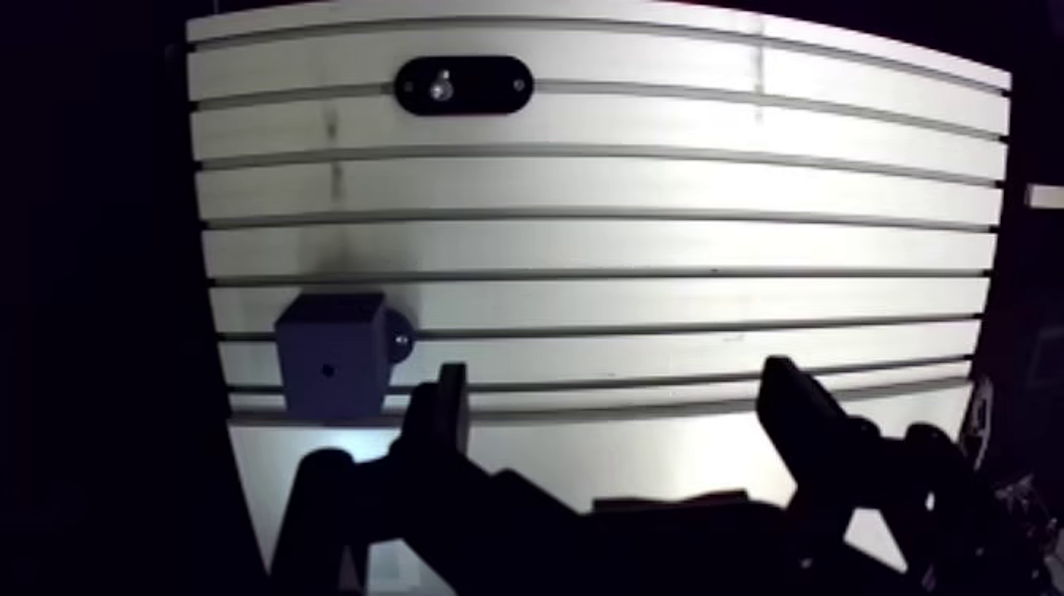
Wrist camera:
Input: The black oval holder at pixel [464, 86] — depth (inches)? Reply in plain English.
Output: The distance from the camera to the black oval holder at pixel [464, 86] is 17.0 in.
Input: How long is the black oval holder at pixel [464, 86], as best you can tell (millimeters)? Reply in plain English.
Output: From one end to the other, the black oval holder at pixel [464, 86] is roughly 105 mm.
